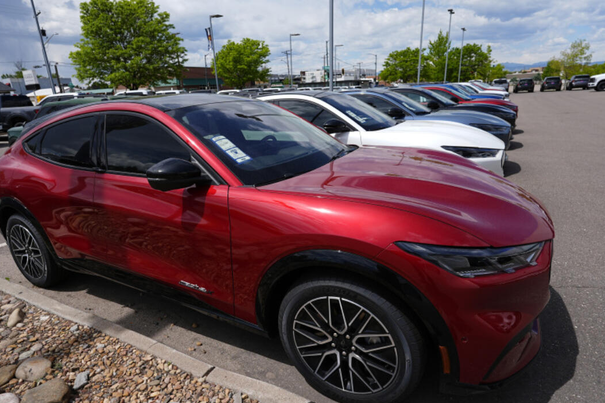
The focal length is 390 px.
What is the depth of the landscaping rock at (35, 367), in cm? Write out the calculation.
Edge pixels: (16, 368), (50, 368)
Actual size ≈ 21.4 cm
Size in pixels = 50 − 16 = 34 px
Distance = focal length × actual size ÷ size in pixels = 390 × 21.4 ÷ 34 = 245.5 cm
